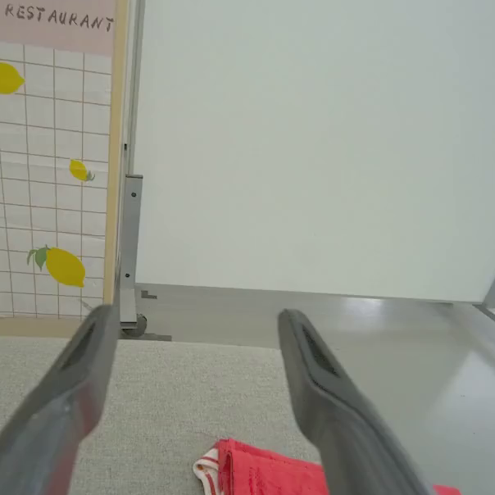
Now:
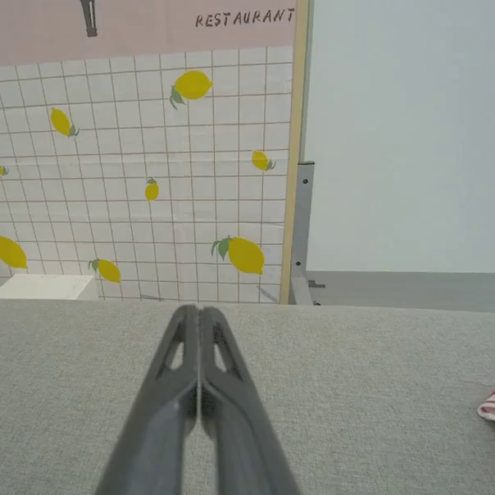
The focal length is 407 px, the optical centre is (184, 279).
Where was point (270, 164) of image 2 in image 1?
[90, 175]
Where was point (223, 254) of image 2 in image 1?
[40, 264]
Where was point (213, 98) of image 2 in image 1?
[25, 97]
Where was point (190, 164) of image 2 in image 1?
[0, 164]
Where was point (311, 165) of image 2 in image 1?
[139, 179]
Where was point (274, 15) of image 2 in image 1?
[92, 21]
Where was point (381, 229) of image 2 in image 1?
[202, 246]
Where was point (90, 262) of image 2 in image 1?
out of view
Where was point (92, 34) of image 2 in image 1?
out of view
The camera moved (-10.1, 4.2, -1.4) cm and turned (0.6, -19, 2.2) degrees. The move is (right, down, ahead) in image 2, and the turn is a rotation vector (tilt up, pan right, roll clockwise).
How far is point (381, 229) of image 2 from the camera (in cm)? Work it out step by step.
In image 1: (202, 246)
Lens distortion: small
With the camera's turn undone = (202, 246) rotated by (-0.6, 19, -2.2) degrees = (343, 245)
Shift in x = 343 - 381 = -38 px
Pixels from centre = 343 - 184 = 159 px
Depth = (focal length * move right - pixels from centre * move ahead) / shift = (407 * (-10.1) - 159 * (-1.4)) / (-38) = (-4110.7 - (-222.6)) / (-38) = -3888.1 / (-38) = 102.3 cm
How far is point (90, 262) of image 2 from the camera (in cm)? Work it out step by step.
In image 1: out of view, so can't triangulate
Estimated depth: about 100.6 cm
